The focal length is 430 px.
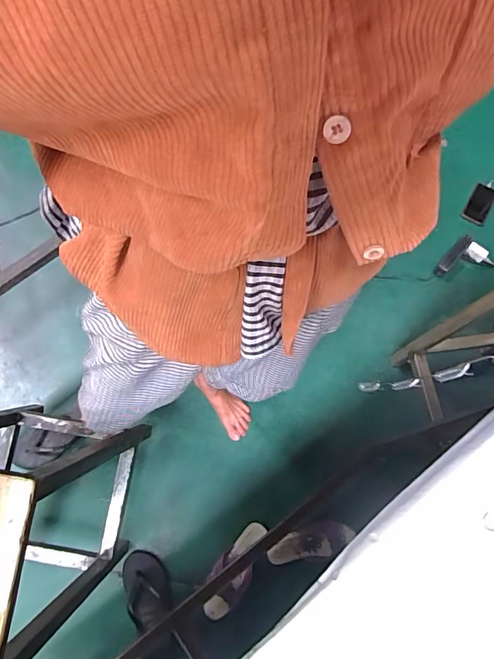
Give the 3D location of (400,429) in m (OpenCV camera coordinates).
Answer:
(0.393, 0.255, 1.112)

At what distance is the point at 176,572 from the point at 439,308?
41.45 inches

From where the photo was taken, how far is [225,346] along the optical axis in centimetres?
40.2

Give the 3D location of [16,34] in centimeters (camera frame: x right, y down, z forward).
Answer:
(-7.5, -9.6, 14.1)

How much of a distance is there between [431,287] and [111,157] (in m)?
1.297

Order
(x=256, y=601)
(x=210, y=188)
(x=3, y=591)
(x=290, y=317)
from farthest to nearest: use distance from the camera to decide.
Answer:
(x=256, y=601), (x=3, y=591), (x=290, y=317), (x=210, y=188)

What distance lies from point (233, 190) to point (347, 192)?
0.057m

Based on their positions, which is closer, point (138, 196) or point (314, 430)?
point (138, 196)

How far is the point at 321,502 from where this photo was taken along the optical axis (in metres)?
1.064

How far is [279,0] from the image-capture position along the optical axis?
0.459 feet

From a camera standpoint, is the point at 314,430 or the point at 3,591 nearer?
the point at 3,591

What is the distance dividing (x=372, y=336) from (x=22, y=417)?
949 millimetres

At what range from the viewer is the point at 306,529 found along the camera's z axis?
1.038m

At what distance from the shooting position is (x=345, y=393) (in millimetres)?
1224

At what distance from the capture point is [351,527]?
102.1 cm

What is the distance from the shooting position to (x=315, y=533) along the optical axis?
1.057 m

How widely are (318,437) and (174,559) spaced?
0.469 metres

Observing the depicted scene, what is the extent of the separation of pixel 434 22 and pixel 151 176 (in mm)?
135

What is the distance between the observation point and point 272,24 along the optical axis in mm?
142

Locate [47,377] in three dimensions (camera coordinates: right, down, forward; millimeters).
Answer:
(-553, 133, 1203)

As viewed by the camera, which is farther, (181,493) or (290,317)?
(181,493)

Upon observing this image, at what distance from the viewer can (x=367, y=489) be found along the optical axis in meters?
1.055

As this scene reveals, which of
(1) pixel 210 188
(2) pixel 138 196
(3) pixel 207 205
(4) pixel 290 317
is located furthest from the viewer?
(4) pixel 290 317
